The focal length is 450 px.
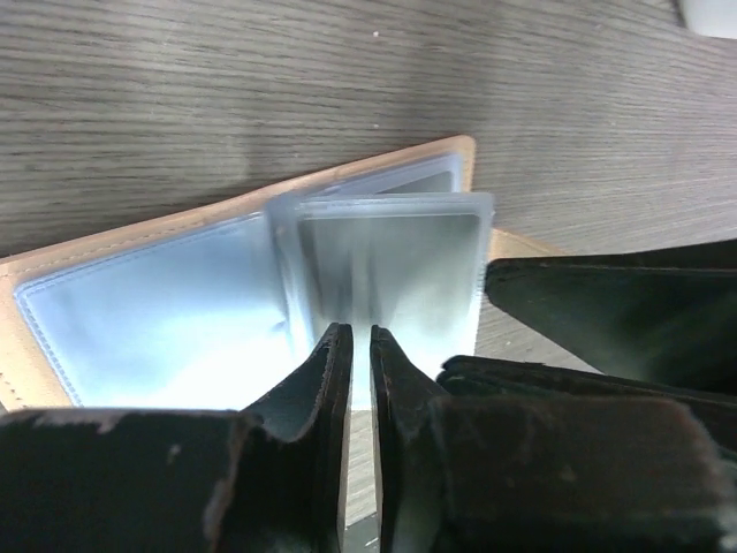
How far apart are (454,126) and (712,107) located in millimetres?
206

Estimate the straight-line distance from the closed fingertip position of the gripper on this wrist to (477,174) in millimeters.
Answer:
80

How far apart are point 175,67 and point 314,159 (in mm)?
44

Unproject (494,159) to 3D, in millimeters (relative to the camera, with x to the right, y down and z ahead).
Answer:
(50, -47, 179)

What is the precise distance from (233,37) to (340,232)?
56mm

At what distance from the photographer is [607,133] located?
21.5 cm

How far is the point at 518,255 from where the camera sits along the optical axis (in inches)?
8.39

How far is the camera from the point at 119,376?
13.2 cm

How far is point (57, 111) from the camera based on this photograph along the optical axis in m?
0.095

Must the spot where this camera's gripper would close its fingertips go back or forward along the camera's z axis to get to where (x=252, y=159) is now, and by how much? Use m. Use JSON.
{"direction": "back", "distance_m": 0.025}

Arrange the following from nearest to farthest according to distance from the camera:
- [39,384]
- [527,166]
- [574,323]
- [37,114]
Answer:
[37,114] → [39,384] → [574,323] → [527,166]

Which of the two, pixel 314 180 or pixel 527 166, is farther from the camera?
pixel 527 166

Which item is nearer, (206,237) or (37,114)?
(37,114)

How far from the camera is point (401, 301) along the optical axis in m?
0.143

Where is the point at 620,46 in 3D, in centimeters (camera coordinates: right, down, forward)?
(10.6, -9.8, 18.9)

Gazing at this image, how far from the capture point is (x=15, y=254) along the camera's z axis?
0.339 ft

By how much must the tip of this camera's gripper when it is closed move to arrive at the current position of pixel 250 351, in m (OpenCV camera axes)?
(-0.036, 0.006, 0.001)

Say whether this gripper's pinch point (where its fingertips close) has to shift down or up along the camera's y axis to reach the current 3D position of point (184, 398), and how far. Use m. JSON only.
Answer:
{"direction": "down", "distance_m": 0.021}

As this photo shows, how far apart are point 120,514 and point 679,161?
0.332 m

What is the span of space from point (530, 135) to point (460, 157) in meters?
0.039

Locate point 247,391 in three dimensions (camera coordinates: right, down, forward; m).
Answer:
(-0.043, 0.039, 0.158)

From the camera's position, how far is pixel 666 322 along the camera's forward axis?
128 millimetres

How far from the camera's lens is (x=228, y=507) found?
31 mm

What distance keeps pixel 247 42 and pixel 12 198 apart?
64 millimetres

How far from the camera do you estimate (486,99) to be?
16.2cm

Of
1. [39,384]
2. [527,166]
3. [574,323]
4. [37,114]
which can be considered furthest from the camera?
[527,166]

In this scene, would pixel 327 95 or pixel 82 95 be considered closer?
pixel 82 95
